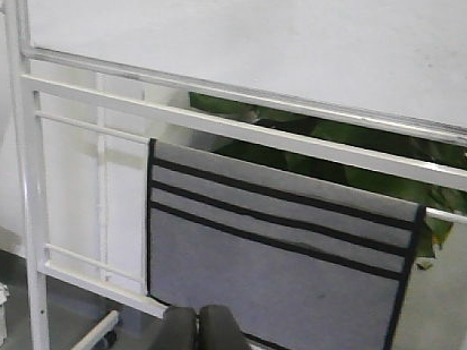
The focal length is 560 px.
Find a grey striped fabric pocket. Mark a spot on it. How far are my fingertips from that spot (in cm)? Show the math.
Where the fingertips would meet: pixel (194, 346), depth ≈ 12.0 cm
Grey striped fabric pocket: pixel (308, 258), depth ≈ 76.4 cm
Forward = object depth - fingertip depth = 76.4 - 12.0 = 64.4 cm
Right of the fingertips ≈ 15.6 cm
Down from the fingertips ≈ 4.1 cm
Total distance = √(forward² + right² + down²) = √(64.4² + 15.6² + 4.1²) = 66.4 cm
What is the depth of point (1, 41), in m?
1.31
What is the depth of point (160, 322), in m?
1.50
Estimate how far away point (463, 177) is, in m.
0.63
